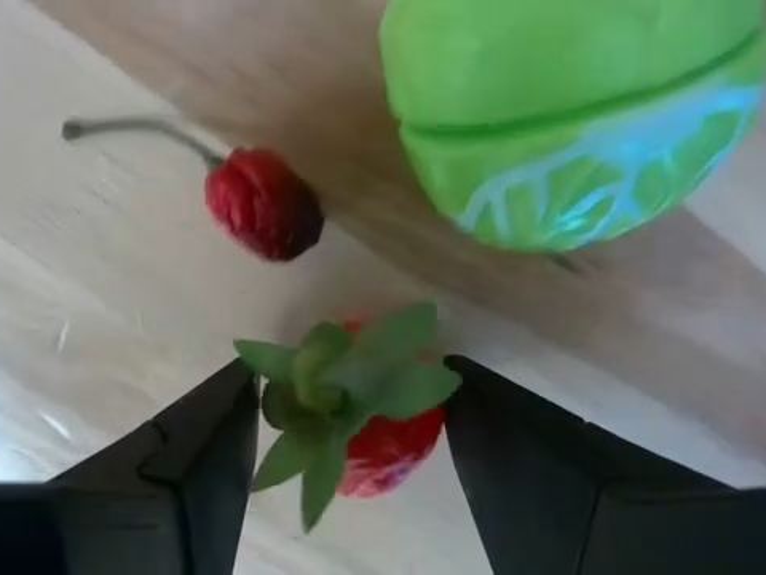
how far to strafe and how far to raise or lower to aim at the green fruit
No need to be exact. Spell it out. Right by twenty-four millimetres and up by fifty-five millimetres.
